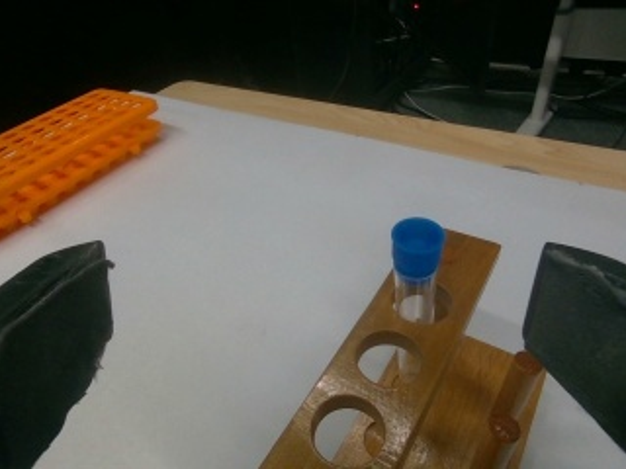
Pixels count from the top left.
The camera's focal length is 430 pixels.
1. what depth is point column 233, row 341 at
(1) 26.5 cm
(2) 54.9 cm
1
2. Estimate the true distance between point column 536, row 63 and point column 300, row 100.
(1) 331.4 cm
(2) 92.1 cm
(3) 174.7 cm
3
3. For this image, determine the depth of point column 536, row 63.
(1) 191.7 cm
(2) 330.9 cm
1
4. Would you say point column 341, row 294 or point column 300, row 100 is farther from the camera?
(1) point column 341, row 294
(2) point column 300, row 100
2
